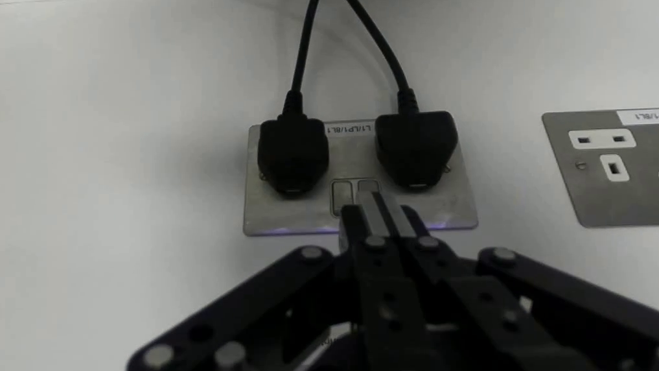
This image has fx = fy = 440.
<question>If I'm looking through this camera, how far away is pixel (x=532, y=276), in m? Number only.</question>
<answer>0.116</answer>
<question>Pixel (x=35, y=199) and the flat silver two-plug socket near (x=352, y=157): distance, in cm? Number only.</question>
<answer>22.3</answer>
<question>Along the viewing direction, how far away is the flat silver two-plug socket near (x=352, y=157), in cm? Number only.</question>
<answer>30.6</answer>
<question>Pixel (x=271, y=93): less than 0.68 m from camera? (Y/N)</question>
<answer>Y</answer>
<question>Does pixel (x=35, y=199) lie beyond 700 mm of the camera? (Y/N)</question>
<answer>N</answer>
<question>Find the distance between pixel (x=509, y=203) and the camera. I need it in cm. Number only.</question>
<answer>29.1</answer>
